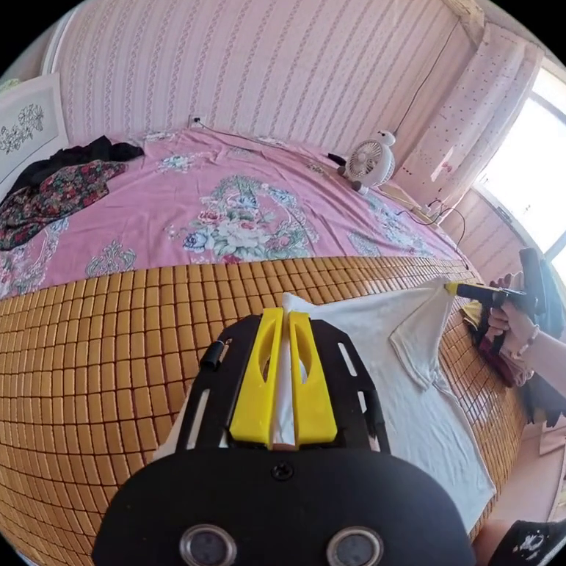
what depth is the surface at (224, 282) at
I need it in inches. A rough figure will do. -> approximately 14 inches
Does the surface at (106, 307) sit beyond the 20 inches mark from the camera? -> no
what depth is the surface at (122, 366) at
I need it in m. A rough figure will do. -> approximately 0.21 metres
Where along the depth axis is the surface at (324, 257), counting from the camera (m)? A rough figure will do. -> approximately 0.47 metres
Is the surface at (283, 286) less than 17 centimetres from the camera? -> no
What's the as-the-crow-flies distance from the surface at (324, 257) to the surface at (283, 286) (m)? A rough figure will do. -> approximately 0.15 metres
